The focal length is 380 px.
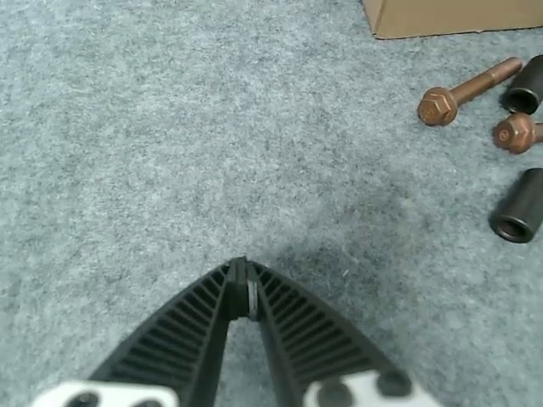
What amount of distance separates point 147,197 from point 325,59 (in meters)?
0.129

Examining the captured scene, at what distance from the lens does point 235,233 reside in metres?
0.176

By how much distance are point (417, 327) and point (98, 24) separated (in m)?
0.245

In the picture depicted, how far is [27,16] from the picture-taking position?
0.240 metres

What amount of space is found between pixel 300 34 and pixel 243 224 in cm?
13.0

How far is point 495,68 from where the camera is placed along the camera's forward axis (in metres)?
0.211

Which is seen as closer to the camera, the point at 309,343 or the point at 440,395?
the point at 309,343

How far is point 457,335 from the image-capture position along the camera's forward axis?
0.158m

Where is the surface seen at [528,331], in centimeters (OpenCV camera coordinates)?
(10.7, 5.3, 15.9)

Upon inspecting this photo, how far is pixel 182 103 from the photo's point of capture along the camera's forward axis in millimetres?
210

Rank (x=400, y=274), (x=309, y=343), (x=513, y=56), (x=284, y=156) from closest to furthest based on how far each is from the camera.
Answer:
(x=309, y=343) → (x=400, y=274) → (x=284, y=156) → (x=513, y=56)

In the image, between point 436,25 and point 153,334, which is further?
point 436,25

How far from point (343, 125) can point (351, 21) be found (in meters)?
0.082

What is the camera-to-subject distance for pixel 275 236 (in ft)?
0.576

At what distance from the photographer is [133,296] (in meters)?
0.163

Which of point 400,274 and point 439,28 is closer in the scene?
point 400,274

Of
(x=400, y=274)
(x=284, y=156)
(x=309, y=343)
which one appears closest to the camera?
(x=309, y=343)

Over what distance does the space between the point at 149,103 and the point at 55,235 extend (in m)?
0.084

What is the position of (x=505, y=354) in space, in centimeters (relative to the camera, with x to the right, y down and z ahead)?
(9.5, 6.0, 15.5)

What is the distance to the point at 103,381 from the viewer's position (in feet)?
0.255

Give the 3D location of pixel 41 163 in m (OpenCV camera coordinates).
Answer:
(-0.113, -0.021, 0.191)

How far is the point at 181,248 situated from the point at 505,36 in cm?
23.0

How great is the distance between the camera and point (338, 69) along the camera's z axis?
0.222 meters
